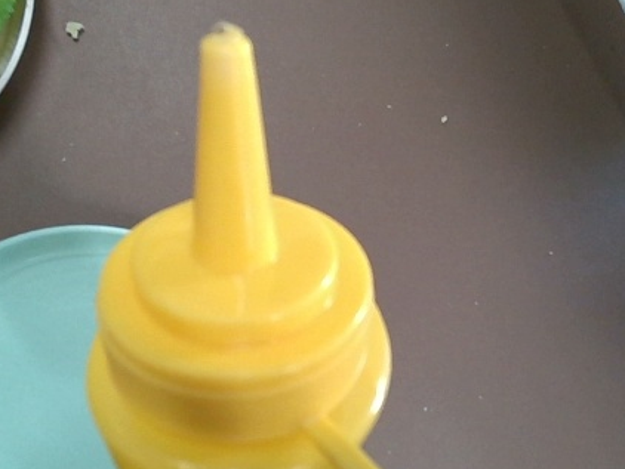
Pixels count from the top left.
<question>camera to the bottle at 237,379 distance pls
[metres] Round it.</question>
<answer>It's 0.10 metres away.</answer>
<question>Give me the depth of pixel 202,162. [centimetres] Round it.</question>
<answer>Looks like 12 centimetres.</answer>
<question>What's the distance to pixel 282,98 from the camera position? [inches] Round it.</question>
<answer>13 inches, roughly.</answer>
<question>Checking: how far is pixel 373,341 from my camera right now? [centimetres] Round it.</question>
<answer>30 centimetres from the camera.</answer>
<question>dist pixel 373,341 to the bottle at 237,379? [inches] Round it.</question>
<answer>My estimate is 8 inches.</answer>
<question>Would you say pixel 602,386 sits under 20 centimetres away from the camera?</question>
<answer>no</answer>
